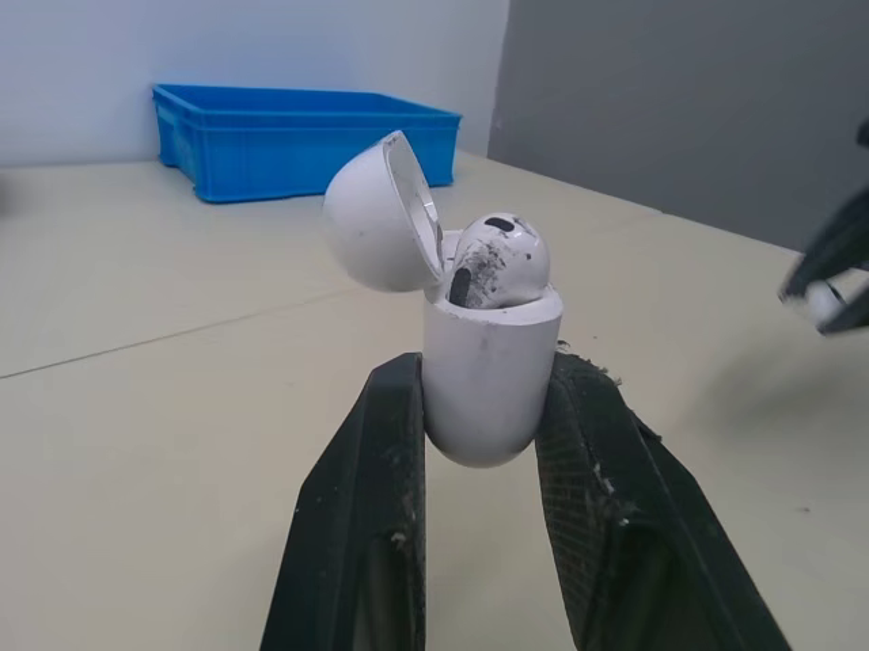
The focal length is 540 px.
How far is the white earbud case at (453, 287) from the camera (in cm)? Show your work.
Physical size ≈ 4.9 cm
Opposite edges: (379, 143), (532, 440)
Apparent size = √((532 - 379)² + (440 - 143)²) = 334 px
Depth = focal length · physical size / apparent size = 540 · 4.9 / 334 = 7.9 cm
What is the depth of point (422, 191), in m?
0.081
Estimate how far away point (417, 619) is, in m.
0.063
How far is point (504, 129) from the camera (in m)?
0.877
